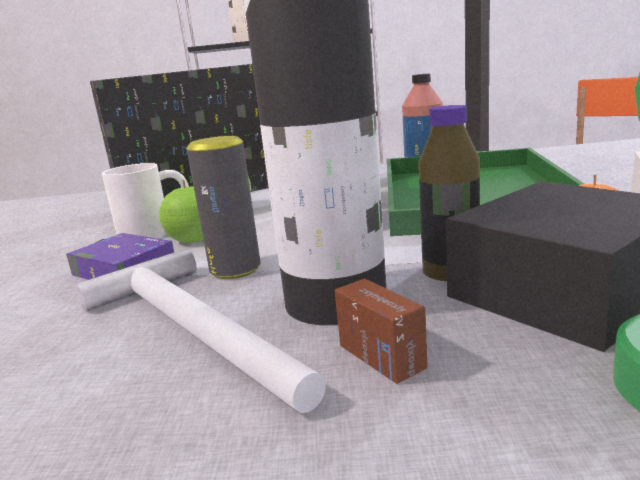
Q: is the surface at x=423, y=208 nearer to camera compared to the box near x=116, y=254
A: yep
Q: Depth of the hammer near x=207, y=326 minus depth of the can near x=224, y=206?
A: -10.9 centimeters
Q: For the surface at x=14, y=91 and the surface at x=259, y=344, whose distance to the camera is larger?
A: the surface at x=14, y=91
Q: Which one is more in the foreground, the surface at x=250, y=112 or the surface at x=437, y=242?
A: the surface at x=437, y=242
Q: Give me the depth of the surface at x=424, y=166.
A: 44.2 centimeters
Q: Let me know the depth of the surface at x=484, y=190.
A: 71.8 centimeters
